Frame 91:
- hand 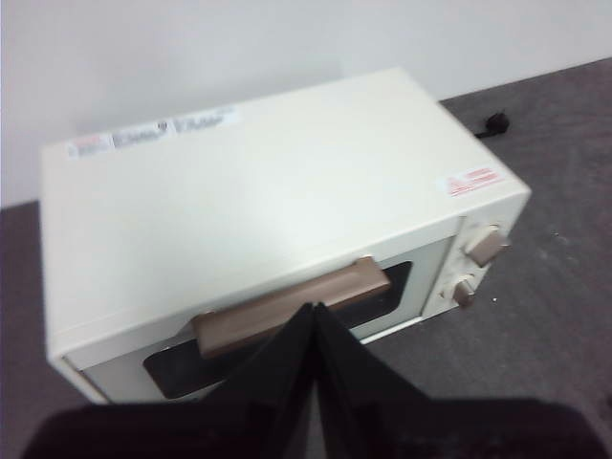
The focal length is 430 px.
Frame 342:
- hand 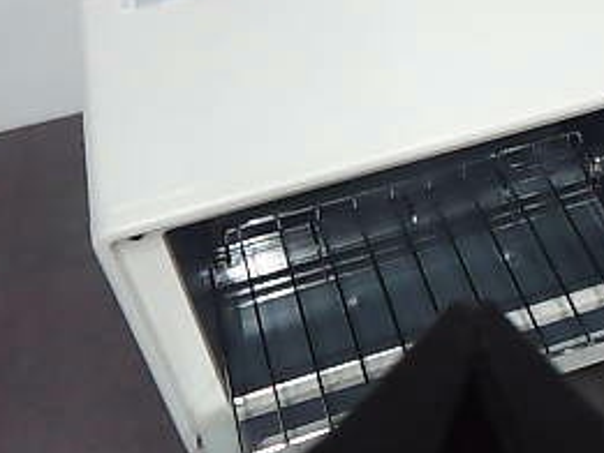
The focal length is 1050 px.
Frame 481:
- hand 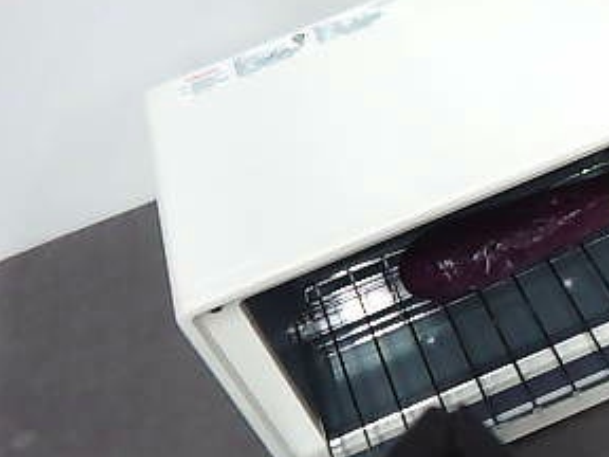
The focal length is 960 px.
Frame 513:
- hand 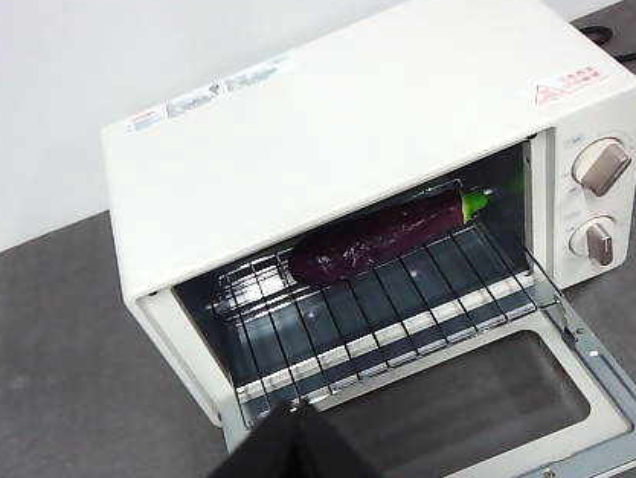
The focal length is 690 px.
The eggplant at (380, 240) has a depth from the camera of 54.1 centimeters.
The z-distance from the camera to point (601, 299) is 59.0 centimeters.
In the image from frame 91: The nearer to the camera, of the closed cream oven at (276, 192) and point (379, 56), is the closed cream oven at (276, 192).
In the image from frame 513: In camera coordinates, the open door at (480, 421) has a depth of 54.0 centimeters.
